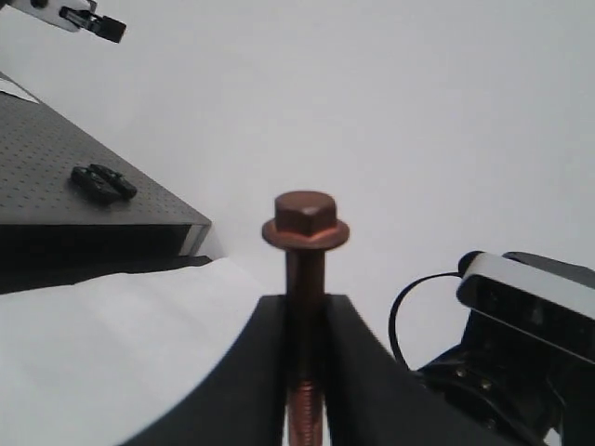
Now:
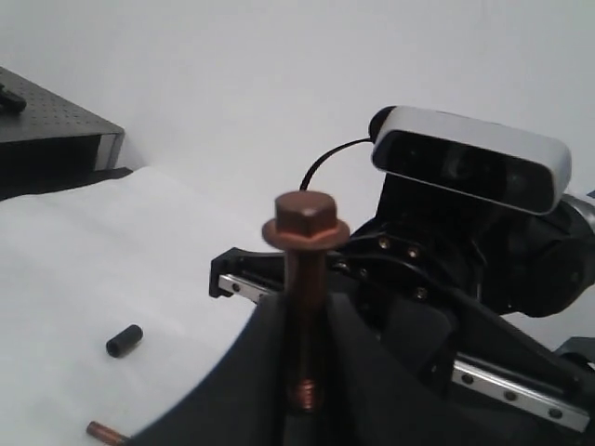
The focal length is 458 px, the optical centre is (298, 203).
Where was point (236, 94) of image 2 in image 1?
hidden
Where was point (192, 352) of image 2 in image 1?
out of view
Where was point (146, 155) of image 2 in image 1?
[226, 247]
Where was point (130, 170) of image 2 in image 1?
[210, 259]
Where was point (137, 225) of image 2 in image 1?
[209, 314]
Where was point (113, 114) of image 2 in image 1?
[205, 207]
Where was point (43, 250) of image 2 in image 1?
[127, 328]
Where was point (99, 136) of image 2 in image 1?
[189, 225]
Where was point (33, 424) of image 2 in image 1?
out of view
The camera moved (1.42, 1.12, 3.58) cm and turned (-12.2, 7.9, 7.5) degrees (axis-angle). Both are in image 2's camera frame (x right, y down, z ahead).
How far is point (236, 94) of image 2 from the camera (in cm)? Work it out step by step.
Match in image 1: hidden, so can't triangulate
Depth ≈ 79.9 cm
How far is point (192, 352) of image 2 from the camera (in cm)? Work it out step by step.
Match in image 1: out of view, so can't triangulate
Depth ≈ 47.0 cm
